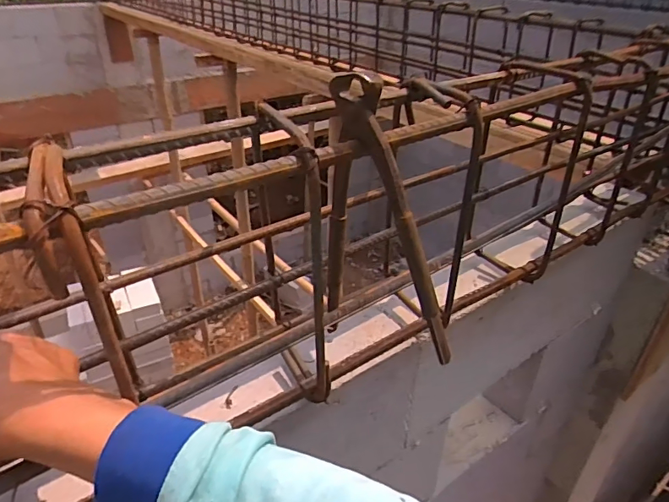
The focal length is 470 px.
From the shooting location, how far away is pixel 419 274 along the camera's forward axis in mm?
332

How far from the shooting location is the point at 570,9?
2.910 feet

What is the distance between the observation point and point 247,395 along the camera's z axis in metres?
0.449

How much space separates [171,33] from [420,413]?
8.108 ft

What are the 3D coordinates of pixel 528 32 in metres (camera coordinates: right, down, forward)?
(0.401, -0.451, 0.975)

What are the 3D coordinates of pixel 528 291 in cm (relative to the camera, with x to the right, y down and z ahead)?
(25.7, 5.4, 62.6)

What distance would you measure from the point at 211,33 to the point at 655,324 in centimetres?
205.7

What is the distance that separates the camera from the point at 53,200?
21.6cm

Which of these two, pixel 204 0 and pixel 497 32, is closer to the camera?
pixel 497 32

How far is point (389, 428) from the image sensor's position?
580mm

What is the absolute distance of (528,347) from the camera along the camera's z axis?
73.7 centimetres

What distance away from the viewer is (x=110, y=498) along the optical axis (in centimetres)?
23.7

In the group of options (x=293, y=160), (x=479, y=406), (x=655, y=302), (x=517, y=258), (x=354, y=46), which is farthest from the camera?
(x=354, y=46)

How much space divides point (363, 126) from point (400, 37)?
1113mm

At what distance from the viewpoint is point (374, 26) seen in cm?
135.9

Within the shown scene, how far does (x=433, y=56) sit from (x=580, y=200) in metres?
0.656

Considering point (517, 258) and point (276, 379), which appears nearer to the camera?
point (276, 379)

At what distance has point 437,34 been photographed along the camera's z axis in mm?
1184

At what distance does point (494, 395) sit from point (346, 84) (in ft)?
2.525

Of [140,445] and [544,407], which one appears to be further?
[544,407]

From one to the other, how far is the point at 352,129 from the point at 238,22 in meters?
1.891

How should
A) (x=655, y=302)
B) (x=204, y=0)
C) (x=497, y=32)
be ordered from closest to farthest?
(x=655, y=302), (x=497, y=32), (x=204, y=0)

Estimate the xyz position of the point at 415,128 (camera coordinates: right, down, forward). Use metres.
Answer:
(0.059, -0.090, 0.347)
